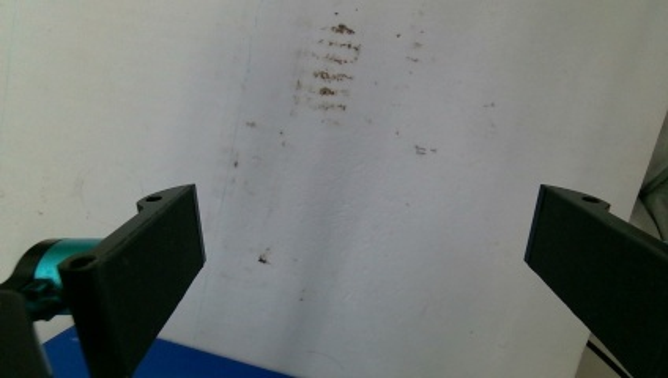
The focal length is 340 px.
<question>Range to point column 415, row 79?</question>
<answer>approx. 245 mm</answer>
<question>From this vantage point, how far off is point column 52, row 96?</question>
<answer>approx. 257 mm</answer>
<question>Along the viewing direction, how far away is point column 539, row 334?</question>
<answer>approx. 260 mm</answer>
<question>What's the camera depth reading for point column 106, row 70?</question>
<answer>approx. 253 mm</answer>
